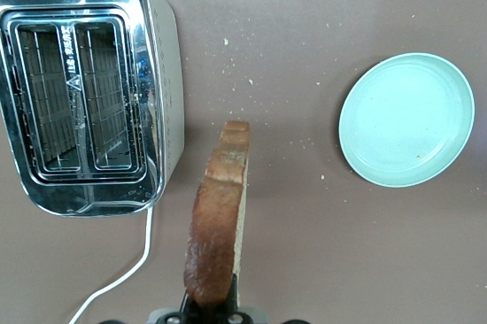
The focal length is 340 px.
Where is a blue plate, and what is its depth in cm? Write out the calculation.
Location: (409, 111)
Edge pixels: (340, 119), (473, 119)
Span in pixels = 473 - 340 = 133 px
Physical span ≈ 19.9 cm
Depth = focal length * physical span / span in pixels = 340 * 19.9 / 133 = 50.9 cm
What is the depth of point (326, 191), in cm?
55.3
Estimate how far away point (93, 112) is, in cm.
33.7
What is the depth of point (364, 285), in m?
0.608
